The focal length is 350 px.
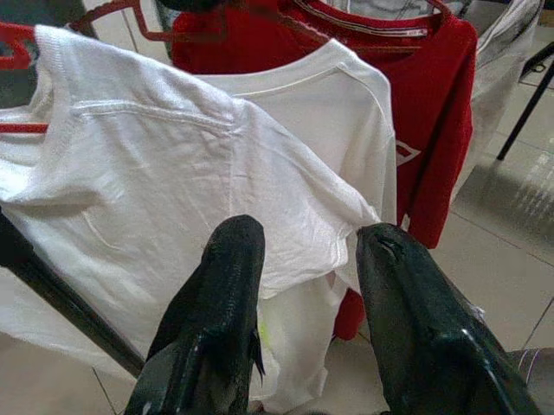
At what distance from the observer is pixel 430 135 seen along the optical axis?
1.423 feet

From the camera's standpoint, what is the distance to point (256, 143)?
0.783ft

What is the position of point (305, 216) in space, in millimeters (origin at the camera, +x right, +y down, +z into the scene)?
(21, 8, 297)

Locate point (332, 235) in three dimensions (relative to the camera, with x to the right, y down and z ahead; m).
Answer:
(0.047, 0.026, 0.319)

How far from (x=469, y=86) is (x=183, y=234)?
33.9cm

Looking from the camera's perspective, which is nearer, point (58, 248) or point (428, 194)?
point (58, 248)

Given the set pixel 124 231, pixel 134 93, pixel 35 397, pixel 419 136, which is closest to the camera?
pixel 134 93

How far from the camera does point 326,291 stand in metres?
0.518

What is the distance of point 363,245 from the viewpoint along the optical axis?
0.302 feet

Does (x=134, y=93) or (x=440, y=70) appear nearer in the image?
(x=134, y=93)

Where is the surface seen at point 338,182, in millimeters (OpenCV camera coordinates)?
(47, -20, 288)

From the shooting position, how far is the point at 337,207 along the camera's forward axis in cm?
30.5

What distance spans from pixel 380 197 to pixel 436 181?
0.126 meters

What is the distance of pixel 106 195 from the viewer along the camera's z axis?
0.270 m

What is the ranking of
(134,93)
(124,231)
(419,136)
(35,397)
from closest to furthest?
1. (134,93)
2. (124,231)
3. (419,136)
4. (35,397)

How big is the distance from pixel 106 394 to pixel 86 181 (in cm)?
81.4

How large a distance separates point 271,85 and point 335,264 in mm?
173

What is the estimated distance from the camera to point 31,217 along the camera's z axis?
0.910 feet

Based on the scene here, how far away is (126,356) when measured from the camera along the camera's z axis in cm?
44.1

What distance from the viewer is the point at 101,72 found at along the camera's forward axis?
0.201m

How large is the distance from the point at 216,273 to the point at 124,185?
0.220 meters

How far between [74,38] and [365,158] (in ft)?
0.891
